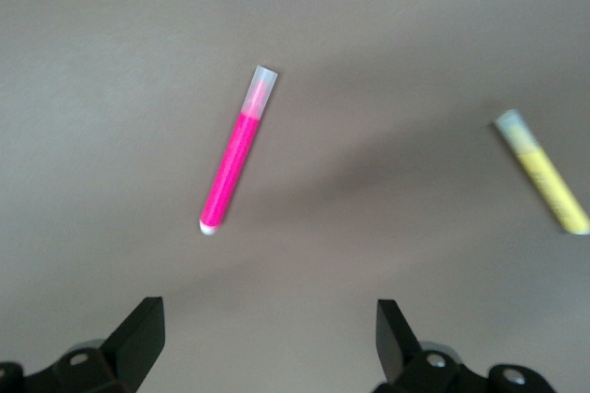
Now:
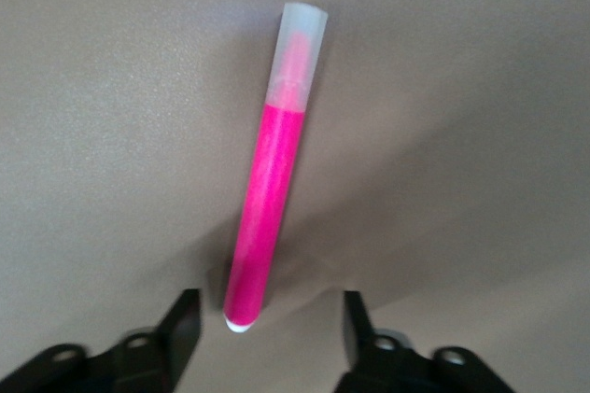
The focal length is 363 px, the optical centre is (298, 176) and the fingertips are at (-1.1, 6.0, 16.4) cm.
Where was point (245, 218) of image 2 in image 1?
[221, 169]
